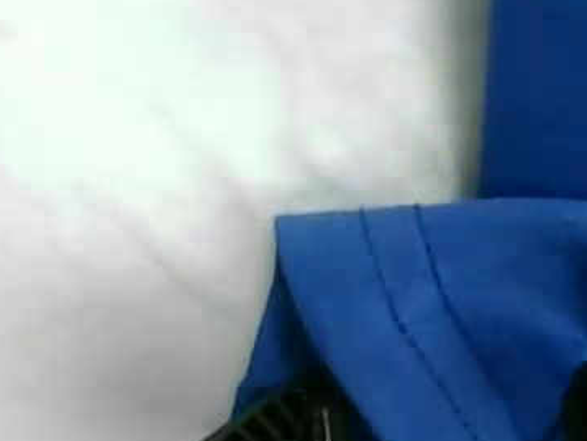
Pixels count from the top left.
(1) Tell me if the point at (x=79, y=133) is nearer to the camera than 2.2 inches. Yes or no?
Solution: No.
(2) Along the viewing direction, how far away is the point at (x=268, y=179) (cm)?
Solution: Depth: 11.8 centimetres.
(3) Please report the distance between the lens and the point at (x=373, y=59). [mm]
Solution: That's 110 millimetres.
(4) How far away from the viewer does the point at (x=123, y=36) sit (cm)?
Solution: The point at (x=123, y=36) sits about 11.3 centimetres away.
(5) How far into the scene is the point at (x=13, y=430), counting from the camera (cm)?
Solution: Its depth is about 14.0 centimetres.
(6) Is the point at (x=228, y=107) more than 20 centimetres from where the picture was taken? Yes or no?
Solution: No.
